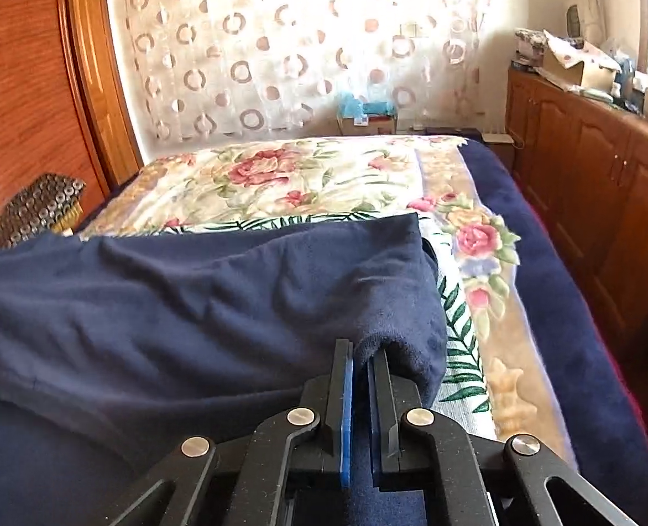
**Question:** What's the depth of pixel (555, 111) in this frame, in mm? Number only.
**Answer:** 1177

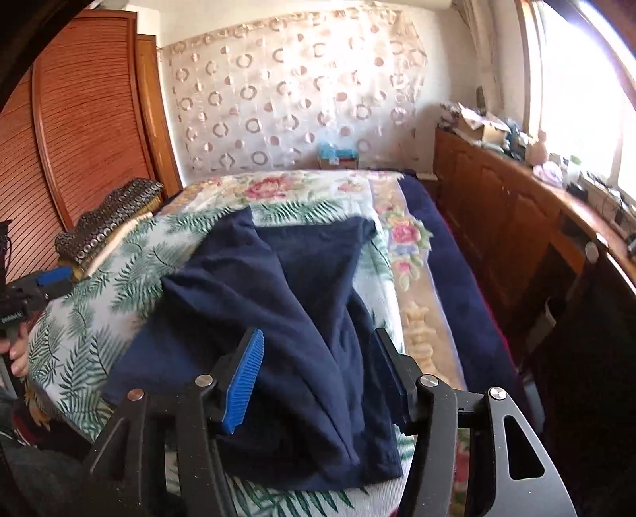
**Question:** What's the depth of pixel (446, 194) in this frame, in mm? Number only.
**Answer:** 1689

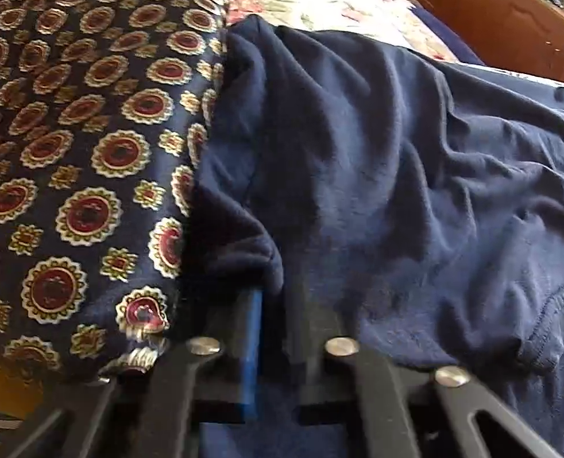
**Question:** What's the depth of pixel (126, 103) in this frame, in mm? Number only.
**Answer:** 100

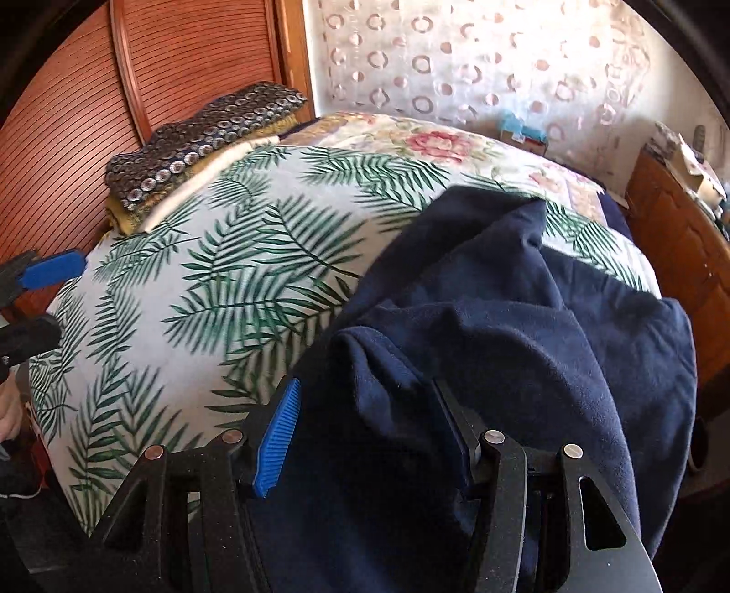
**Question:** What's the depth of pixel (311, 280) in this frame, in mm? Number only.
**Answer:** 196

